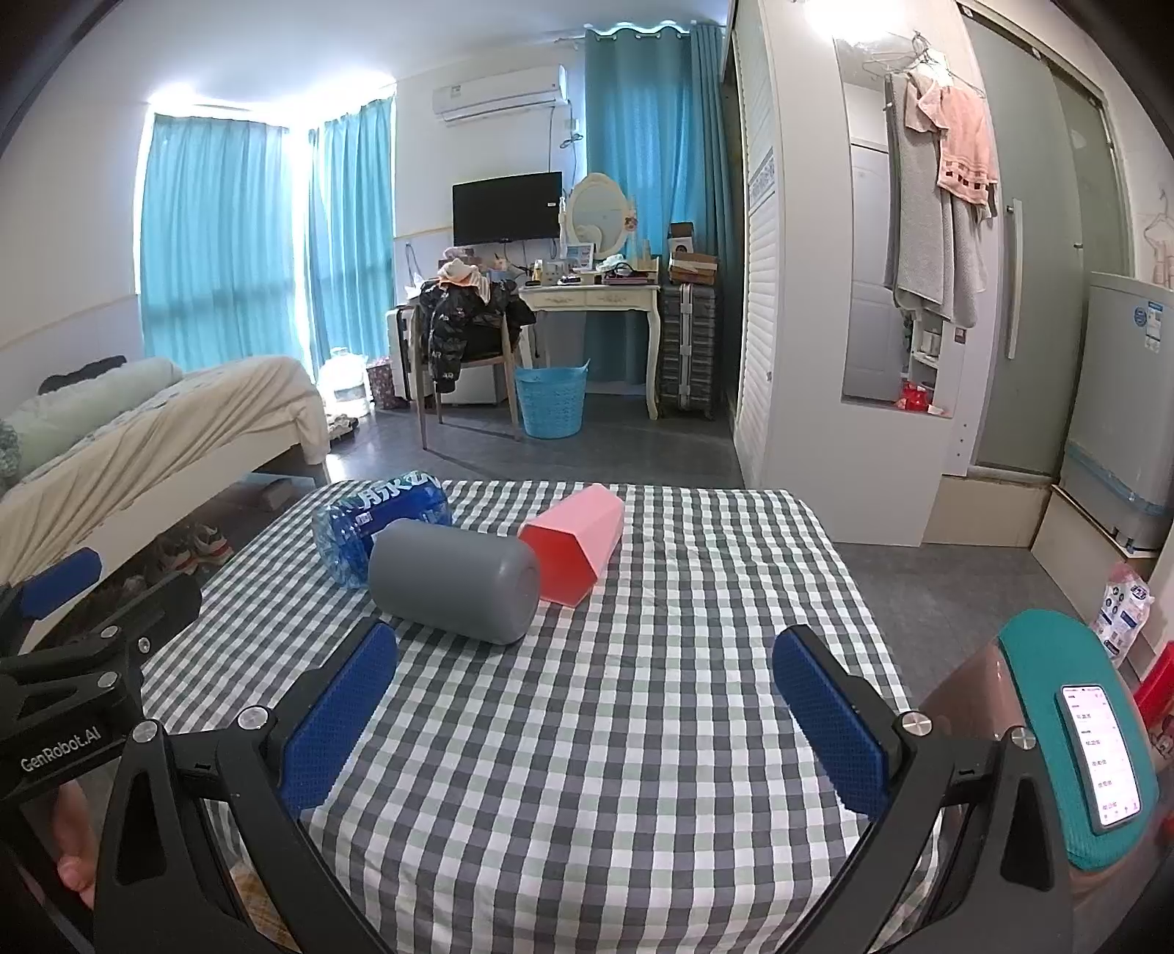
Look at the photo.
will need to grip the grey cylinder, how wide is it
Answer in centimeters. Number only.

6.6

What's the depth of the grey cylinder in this frame? Answer in centimeters. Number only.

26.0

